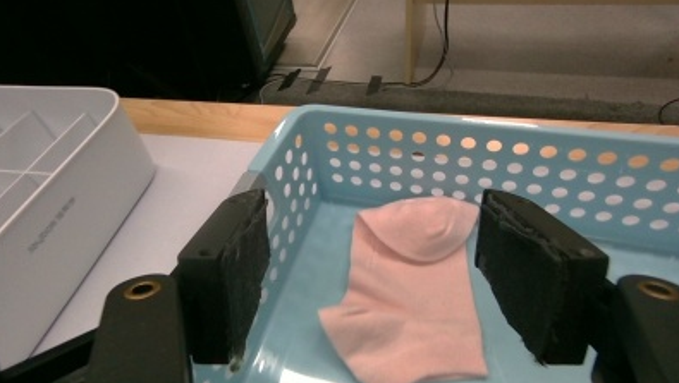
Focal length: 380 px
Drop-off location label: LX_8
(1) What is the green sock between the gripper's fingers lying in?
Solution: The sock is pink, not green, and it is lying in a light-blue plastic basket.
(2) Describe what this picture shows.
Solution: A black two-fingered gripper is held over a light-blue basket with a pink sock in it, next to a white divided container on a table.
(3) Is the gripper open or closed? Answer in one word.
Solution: Open
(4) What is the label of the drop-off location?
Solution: The drop-off location is labelled LX_8.
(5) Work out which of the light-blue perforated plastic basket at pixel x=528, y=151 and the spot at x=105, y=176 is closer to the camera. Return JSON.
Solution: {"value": "light-blue perforated plastic basket at pixel x=528, y=151"}
